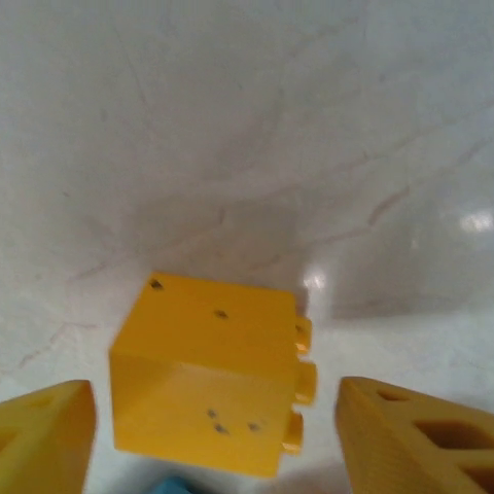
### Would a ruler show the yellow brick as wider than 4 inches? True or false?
false

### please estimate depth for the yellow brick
about 3.2 inches

